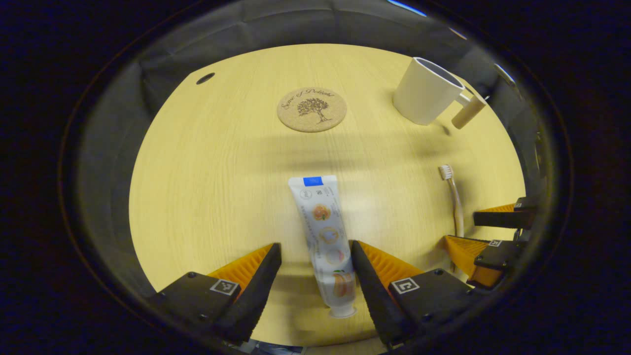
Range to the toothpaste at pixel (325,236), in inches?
5.3
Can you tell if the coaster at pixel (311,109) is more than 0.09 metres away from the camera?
yes
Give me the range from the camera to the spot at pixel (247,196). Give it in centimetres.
15.5
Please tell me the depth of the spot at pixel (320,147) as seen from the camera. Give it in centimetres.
17.7
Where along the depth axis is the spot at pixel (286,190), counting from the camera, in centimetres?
15.9
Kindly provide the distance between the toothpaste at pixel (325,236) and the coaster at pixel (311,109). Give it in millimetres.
176
